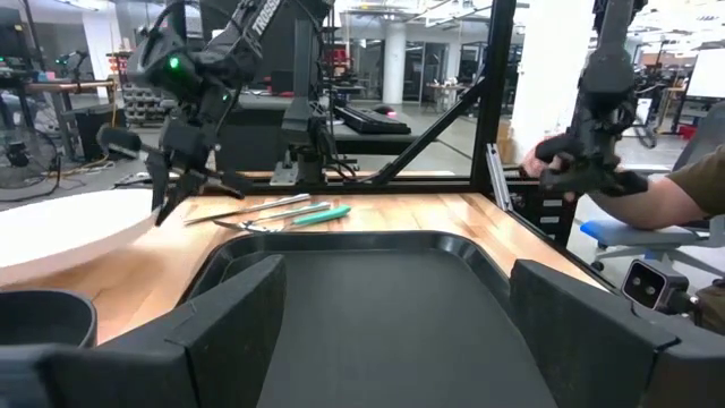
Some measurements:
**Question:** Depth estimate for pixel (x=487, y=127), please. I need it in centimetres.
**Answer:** About 75.8 cm

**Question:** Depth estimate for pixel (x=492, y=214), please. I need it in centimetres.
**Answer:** About 69.5 cm

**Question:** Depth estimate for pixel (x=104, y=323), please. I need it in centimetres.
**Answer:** About 37.1 cm

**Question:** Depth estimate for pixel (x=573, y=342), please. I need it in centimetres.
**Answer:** About 7.8 cm

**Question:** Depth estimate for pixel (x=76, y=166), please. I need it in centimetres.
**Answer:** About 333.2 cm

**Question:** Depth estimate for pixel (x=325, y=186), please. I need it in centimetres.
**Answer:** About 77.6 cm

